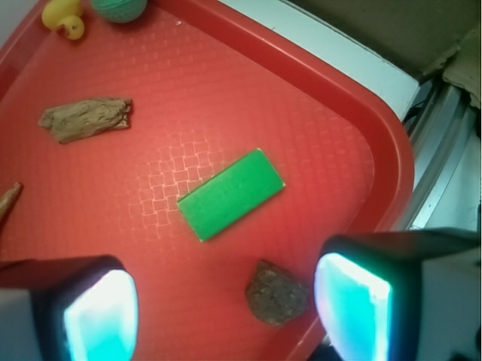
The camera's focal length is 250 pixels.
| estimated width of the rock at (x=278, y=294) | 1.3 inches |
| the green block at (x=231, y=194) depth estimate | 5.8 inches |
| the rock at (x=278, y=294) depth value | 5.0 inches |
